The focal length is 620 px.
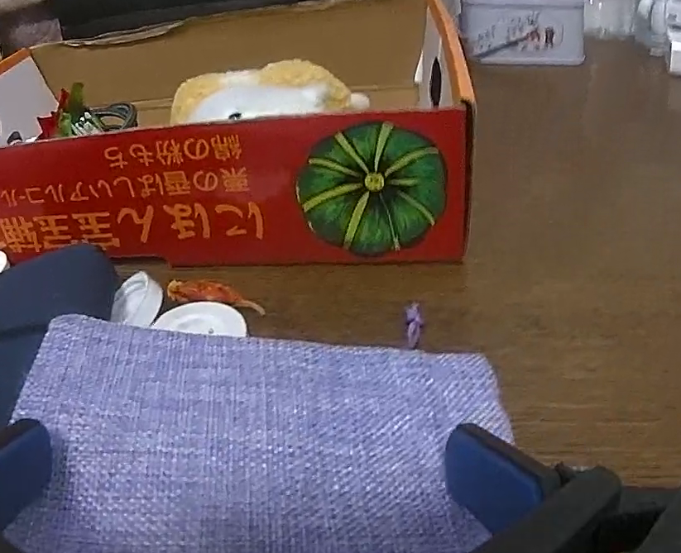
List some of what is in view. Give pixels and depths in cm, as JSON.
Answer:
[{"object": "tin", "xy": [518, 23], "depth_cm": 46.4}, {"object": "red cardboard box", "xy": [171, 197], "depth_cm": 24.9}, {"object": "purple pouch", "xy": [254, 429], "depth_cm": 16.1}, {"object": "plush toy", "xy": [263, 88], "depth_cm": 27.5}, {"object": "navy case", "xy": [5, 346], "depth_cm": 17.8}]

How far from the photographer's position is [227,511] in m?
0.14

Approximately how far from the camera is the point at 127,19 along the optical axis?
1.760 ft

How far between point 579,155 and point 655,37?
0.30 meters

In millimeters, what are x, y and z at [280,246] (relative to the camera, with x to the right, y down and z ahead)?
(-25, -13, 260)

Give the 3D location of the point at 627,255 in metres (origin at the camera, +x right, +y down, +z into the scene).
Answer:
(0.129, -0.009, 0.255)

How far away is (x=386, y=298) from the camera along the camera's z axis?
0.802 ft

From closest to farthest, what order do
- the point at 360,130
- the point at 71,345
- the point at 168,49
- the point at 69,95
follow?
the point at 71,345
the point at 360,130
the point at 69,95
the point at 168,49

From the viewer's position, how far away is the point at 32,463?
10.9 cm

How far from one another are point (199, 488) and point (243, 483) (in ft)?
0.04

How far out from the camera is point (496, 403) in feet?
0.60

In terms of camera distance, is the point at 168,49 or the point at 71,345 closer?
the point at 71,345

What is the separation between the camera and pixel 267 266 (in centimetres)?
26.7

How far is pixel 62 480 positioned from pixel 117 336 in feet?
0.19

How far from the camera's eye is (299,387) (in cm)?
17.8

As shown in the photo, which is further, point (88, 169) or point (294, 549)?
point (88, 169)

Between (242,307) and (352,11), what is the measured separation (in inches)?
10.23

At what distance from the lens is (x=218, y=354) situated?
0.18 m
